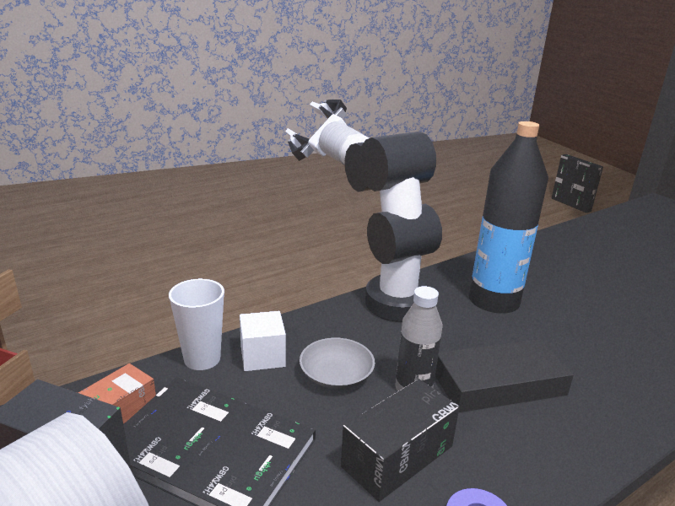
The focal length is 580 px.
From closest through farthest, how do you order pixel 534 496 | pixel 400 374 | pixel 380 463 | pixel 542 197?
pixel 380 463, pixel 534 496, pixel 400 374, pixel 542 197

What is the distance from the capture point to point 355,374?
2.664 feet

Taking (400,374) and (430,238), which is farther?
(430,238)

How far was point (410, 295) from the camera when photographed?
3.097 feet

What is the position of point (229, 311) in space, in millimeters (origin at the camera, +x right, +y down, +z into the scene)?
(-465, 253, 2500)

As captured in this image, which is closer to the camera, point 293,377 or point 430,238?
point 293,377

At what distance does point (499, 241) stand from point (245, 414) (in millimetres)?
474

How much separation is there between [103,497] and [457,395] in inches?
23.98

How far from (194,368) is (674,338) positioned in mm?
752

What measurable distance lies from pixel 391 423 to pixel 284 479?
13.5cm

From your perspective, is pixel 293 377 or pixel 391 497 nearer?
pixel 391 497

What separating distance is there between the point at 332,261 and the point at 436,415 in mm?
2282

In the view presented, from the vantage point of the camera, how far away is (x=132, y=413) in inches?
28.48

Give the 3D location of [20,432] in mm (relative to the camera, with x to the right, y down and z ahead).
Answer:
(-275, 155, 502)

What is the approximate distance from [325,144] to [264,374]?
0.447m

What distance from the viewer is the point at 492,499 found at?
617 mm

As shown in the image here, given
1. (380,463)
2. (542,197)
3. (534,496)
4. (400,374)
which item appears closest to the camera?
(380,463)

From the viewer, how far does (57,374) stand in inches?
82.64

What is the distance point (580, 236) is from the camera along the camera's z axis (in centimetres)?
125.7

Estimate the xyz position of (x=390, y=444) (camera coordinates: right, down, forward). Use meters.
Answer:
(0.056, 0.204, 0.619)

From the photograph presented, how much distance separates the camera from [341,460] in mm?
666

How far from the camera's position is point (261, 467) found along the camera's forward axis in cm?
64.5

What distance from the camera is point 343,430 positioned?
64.3cm
